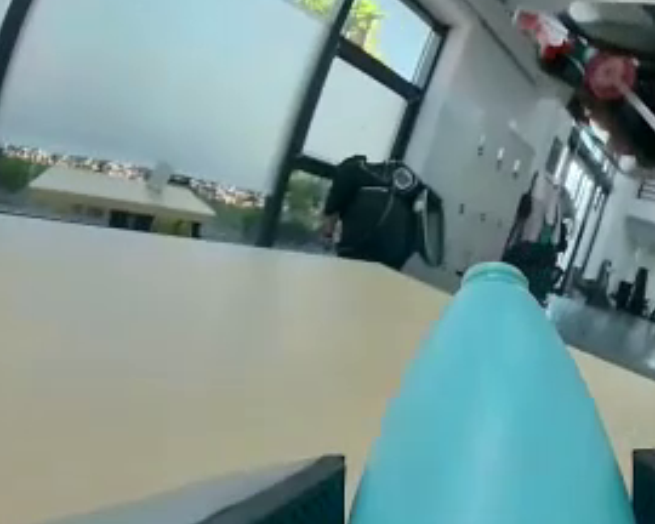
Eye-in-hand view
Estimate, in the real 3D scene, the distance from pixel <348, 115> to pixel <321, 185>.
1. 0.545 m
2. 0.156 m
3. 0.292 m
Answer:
1.
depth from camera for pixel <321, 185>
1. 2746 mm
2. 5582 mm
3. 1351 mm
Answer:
1.
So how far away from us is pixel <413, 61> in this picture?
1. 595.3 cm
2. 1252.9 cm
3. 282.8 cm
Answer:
3.
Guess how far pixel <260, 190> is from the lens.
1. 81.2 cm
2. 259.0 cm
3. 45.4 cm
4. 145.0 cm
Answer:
2.
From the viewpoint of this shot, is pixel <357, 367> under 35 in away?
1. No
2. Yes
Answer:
2.
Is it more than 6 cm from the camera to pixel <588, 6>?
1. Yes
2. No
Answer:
1.
